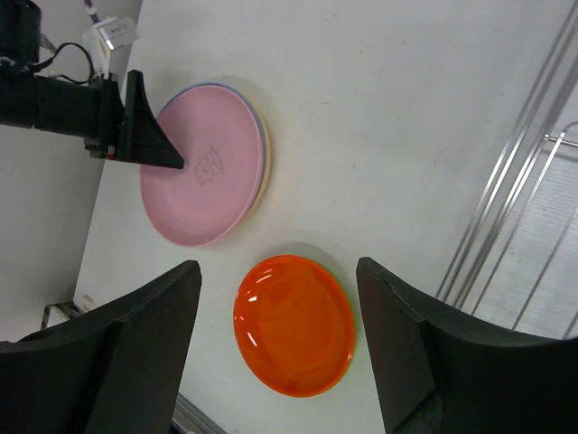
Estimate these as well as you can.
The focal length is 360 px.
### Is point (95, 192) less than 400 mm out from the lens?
nope

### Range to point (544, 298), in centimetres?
28.7 cm

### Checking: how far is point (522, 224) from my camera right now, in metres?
0.297 m

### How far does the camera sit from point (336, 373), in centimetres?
35.6 cm

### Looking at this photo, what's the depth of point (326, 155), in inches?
15.6 in

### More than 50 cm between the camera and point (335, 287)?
nope

